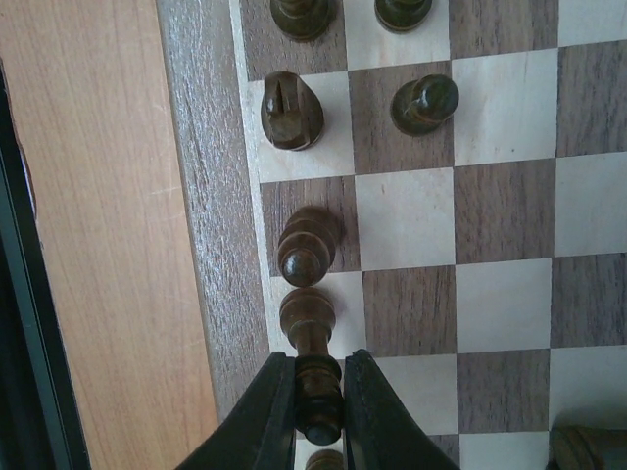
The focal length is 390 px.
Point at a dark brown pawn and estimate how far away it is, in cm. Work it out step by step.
Position in the image: (301, 20)
Edges: (274, 21), (331, 21)
Apparent size = 331 − 274 = 57 px
Physical size ≈ 1.6 cm
Depth = focal length × physical size / apparent size = 390 × 1.6 / 57 = 10.9 cm
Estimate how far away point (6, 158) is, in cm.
15.7
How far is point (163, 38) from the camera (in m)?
0.115
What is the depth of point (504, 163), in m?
0.114
